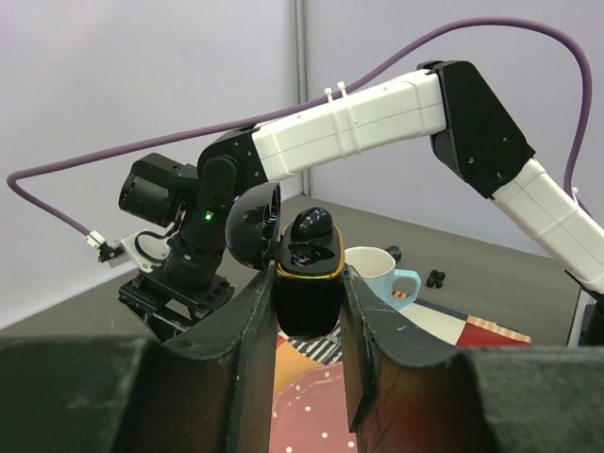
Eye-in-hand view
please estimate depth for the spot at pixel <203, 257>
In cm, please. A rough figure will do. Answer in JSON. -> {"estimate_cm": 40}
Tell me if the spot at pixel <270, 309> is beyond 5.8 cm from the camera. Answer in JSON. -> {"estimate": true}
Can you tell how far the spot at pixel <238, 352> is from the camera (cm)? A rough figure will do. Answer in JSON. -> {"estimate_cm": 7}
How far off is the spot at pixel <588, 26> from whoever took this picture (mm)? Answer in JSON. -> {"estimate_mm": 616}
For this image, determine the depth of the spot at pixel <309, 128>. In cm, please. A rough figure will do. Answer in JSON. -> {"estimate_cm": 35}
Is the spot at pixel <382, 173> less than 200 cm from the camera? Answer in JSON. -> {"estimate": true}
